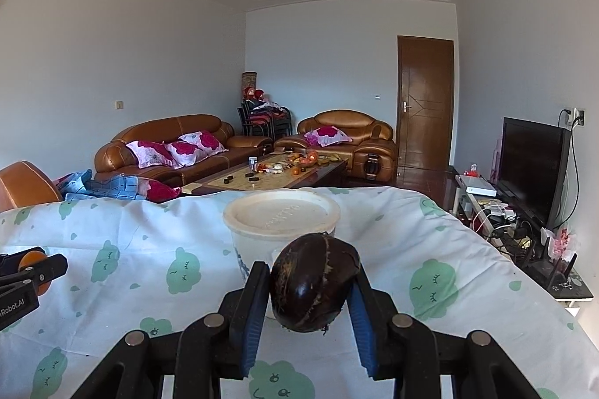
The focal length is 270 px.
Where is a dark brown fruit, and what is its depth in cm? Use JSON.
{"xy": [313, 274], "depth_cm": 9.7}
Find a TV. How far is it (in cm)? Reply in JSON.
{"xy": [534, 150], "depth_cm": 100.8}
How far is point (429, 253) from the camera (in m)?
0.242
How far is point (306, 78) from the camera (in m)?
4.046
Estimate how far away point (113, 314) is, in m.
0.202
